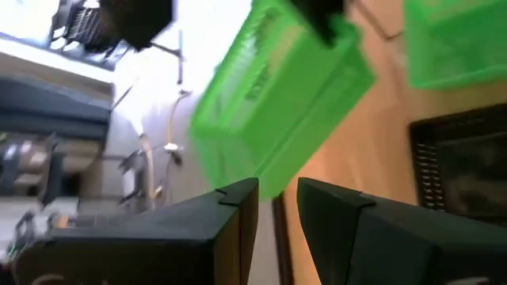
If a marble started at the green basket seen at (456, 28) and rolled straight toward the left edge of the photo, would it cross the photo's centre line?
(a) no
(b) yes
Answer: b
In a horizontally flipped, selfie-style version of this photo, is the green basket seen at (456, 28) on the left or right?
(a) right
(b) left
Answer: b
